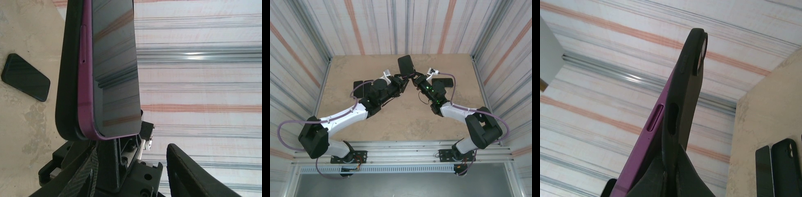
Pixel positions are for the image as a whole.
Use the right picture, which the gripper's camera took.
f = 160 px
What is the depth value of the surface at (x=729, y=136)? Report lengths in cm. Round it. 78 centimetres or so.
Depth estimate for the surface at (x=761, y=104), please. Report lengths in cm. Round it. 56 centimetres.
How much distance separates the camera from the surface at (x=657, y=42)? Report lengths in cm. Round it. 61 centimetres or so.
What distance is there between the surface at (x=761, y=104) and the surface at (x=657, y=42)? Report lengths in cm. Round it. It comes to 44 centimetres.
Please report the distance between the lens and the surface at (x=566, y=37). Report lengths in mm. The surface at (x=566, y=37) sits about 752 millimetres away.
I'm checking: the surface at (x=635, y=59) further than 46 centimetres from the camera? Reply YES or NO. YES
